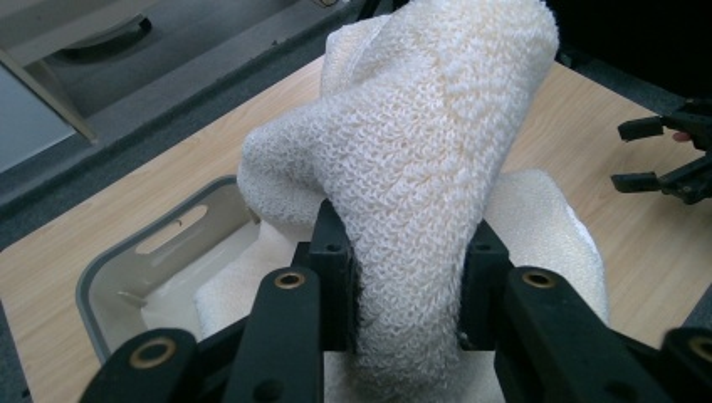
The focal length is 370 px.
Can you see the knitted cloth? Write 1 for yes and 0 for no.
Answer:
1
How far off is the point at (548, 227) from whoever took this picture?
Answer:
Approximately 0.115 m
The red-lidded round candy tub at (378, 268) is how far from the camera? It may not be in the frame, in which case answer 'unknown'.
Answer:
unknown
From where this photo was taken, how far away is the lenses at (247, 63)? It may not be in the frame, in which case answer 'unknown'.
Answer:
unknown
